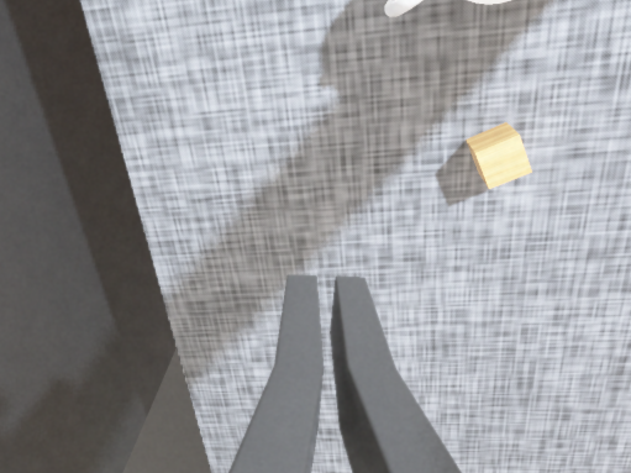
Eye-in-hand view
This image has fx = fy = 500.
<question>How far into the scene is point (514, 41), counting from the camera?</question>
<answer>0.405 meters.</answer>
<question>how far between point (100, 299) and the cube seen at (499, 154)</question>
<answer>0.675 meters.</answer>
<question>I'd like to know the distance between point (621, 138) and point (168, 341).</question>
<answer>0.945 meters.</answer>
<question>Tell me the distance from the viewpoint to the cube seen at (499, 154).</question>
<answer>0.414 meters.</answer>
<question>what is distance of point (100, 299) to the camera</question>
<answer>0.823 meters.</answer>
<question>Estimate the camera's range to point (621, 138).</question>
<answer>0.440 meters.</answer>
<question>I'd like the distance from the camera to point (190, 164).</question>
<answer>0.468 meters.</answer>
